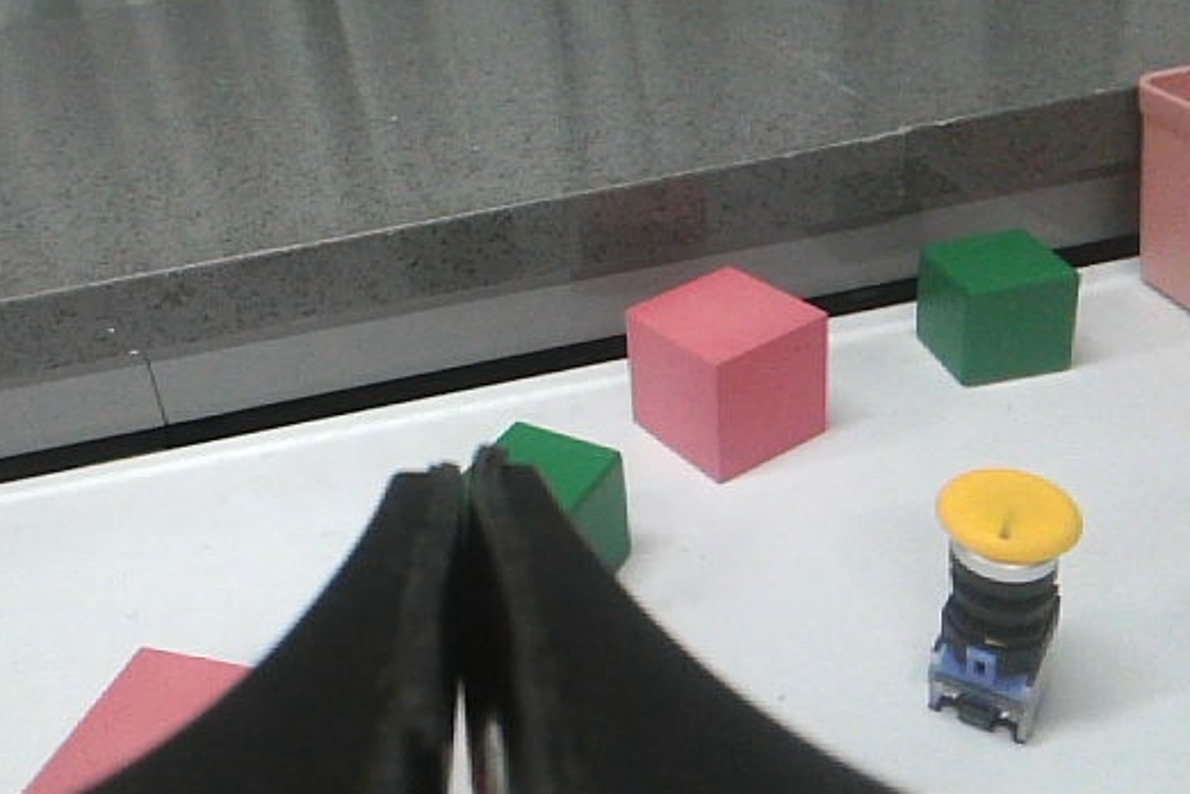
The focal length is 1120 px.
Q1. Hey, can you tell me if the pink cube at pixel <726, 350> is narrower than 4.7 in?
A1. yes

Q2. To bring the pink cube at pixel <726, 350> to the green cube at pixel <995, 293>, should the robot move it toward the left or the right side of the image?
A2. right

